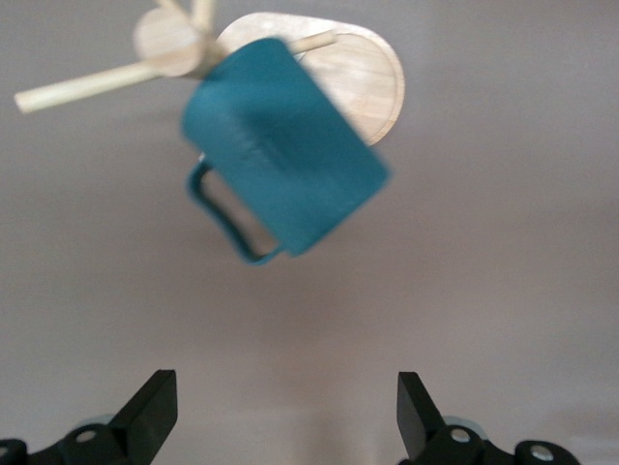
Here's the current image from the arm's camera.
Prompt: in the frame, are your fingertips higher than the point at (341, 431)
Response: Yes.

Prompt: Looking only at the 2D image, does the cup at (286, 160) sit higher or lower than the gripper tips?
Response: Higher.

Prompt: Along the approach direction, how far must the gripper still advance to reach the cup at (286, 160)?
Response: 3.7 cm.

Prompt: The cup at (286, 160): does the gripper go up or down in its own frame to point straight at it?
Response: Up.

